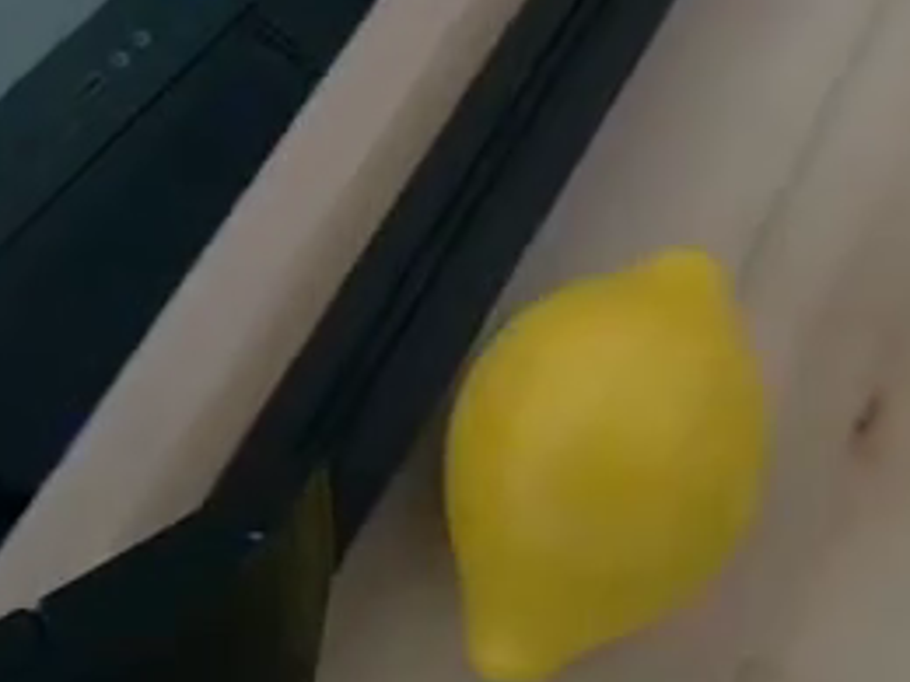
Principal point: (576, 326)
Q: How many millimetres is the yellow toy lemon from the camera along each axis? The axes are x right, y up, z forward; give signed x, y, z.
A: (5, -13, 142)
